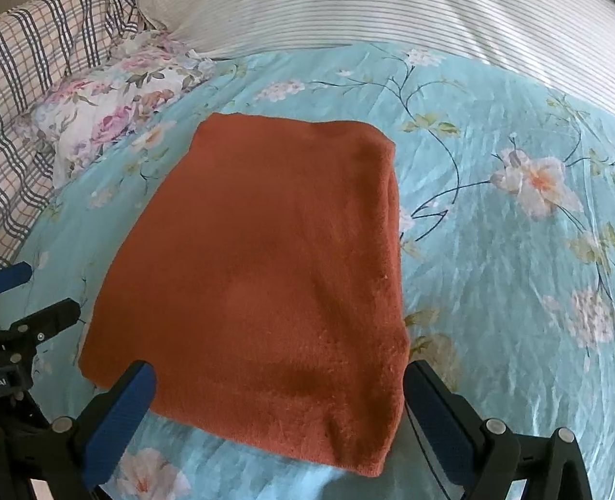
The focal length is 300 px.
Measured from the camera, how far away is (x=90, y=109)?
44.1 cm

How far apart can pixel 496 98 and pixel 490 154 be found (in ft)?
0.439

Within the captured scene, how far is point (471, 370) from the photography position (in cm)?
14.8

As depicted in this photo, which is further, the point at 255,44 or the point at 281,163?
the point at 255,44

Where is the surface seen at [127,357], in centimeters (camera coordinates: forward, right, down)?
(16.2, -11.9, 7.0)

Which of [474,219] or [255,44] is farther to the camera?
[255,44]

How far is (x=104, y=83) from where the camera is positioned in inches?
17.94

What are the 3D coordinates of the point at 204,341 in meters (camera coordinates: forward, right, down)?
(0.162, -0.060, 0.054)

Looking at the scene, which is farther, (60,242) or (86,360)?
(60,242)

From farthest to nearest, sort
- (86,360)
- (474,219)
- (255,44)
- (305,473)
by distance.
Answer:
(255,44) → (474,219) → (86,360) → (305,473)

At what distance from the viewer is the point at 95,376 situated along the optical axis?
164 millimetres

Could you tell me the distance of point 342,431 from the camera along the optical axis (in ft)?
0.405

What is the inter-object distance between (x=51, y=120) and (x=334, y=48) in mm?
582

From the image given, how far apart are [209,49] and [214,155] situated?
0.479 metres

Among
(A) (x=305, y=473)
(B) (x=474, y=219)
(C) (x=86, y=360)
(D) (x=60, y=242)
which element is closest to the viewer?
(A) (x=305, y=473)

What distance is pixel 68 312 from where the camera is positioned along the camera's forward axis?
0.460 feet

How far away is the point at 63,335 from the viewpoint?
21.8cm

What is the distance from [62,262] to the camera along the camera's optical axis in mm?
295

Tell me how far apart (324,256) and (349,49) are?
0.448m

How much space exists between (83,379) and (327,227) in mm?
238

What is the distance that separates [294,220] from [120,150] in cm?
46.1

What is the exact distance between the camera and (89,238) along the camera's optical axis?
0.312 m

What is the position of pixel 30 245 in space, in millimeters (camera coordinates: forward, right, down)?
(348, -475, -23)
